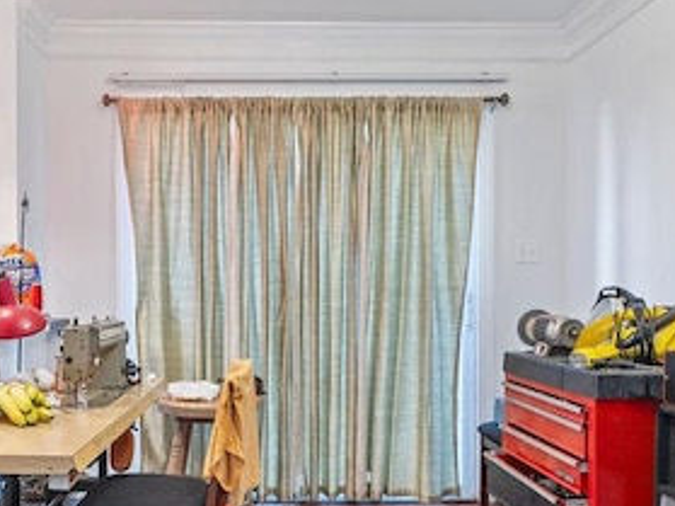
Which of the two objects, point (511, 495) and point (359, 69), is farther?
point (359, 69)

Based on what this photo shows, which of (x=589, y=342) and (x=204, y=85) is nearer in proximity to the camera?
(x=589, y=342)

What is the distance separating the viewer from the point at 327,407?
3.63m

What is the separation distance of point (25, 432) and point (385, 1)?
104 inches

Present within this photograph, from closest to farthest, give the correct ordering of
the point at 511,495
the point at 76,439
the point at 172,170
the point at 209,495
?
the point at 76,439 → the point at 209,495 → the point at 511,495 → the point at 172,170

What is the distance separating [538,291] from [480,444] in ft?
2.94

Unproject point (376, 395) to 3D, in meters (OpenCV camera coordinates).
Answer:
(0.19, 0.74, 3.66)

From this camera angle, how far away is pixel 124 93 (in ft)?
12.2

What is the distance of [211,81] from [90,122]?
670 mm

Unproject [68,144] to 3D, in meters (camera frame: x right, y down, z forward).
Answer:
(-1.42, -0.57, 3.69)

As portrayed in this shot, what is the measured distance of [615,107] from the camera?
351 centimetres

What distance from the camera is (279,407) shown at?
361cm

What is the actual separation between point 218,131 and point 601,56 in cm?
188

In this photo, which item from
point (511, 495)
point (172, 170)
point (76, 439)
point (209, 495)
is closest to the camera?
point (76, 439)

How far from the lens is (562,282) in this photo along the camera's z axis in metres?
3.98

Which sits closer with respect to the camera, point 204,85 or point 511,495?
point 511,495

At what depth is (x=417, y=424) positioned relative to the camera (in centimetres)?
367

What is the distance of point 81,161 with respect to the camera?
370cm

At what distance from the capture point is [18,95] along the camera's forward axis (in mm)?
3246

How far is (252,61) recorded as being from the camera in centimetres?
379

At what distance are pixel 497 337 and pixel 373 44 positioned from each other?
5.47 feet

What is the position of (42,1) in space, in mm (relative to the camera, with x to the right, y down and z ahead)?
(-1402, -1181, 3363)

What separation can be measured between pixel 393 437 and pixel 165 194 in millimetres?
1705
